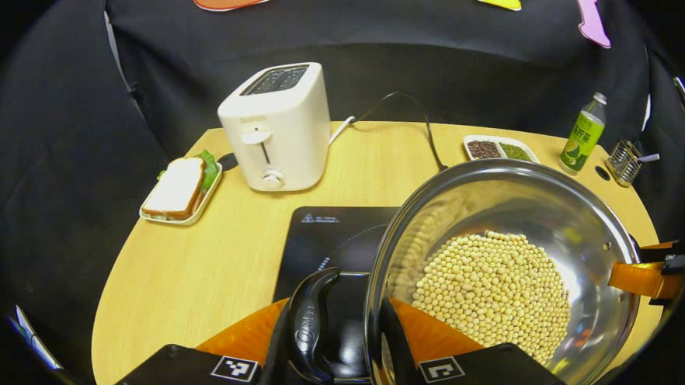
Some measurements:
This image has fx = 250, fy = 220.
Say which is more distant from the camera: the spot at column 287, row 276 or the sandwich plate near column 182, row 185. the sandwich plate near column 182, row 185
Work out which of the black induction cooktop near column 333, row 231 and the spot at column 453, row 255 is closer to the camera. the spot at column 453, row 255
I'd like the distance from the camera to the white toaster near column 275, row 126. 26.6 cm
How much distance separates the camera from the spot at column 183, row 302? 22.7 cm
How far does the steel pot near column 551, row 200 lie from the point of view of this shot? 17.1 cm
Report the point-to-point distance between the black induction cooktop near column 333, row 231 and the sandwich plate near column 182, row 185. 24.7 cm
